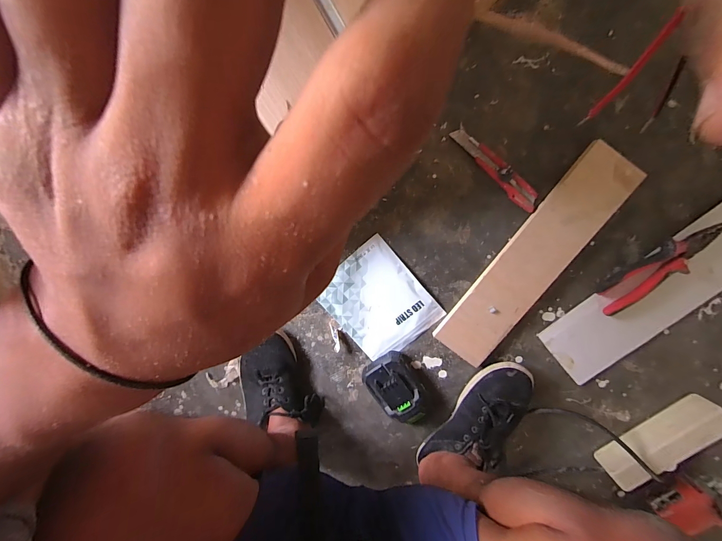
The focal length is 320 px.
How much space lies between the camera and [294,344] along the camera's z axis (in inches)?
23.26

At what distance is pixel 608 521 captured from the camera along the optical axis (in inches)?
9.91

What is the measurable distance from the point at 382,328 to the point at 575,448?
42.0cm

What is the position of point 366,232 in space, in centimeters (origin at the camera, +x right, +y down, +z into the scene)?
(0.9, -6.5, 55.0)

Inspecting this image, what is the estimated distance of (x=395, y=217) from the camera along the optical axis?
0.542 meters

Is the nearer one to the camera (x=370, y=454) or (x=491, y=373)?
(x=491, y=373)

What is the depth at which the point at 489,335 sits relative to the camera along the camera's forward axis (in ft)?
1.796

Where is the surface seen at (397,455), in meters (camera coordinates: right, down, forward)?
(0.071, 0.357, 0.620)

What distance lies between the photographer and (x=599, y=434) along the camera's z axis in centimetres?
58.3

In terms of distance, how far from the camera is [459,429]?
54.8cm

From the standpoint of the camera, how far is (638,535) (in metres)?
0.234

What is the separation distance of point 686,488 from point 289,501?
2.252 ft

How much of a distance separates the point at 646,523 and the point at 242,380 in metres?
0.550

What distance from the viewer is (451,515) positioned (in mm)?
337

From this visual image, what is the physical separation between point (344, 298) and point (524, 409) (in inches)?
14.06

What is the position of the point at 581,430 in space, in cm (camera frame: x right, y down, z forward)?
(40.0, 29.1, 58.5)

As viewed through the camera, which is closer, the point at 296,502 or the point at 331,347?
the point at 296,502

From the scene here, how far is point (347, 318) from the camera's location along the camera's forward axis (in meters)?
0.574

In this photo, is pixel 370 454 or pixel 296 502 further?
pixel 370 454

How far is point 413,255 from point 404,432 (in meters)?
0.339

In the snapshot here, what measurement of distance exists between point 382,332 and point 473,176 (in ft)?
1.006
